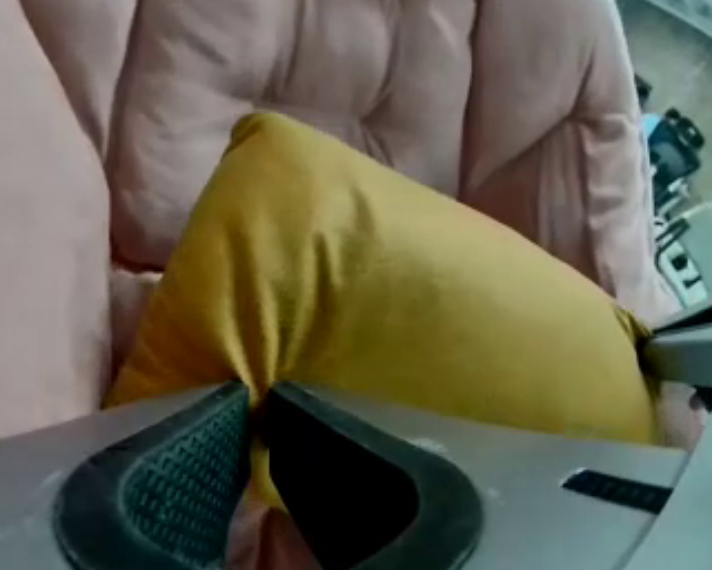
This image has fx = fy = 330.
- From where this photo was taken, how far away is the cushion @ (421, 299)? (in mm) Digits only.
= 124
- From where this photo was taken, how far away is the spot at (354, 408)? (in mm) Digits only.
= 96
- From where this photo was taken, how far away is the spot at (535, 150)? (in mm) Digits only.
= 345
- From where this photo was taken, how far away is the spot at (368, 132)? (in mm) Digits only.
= 306
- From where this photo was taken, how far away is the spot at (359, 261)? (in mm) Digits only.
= 117
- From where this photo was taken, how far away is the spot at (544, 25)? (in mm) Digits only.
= 289
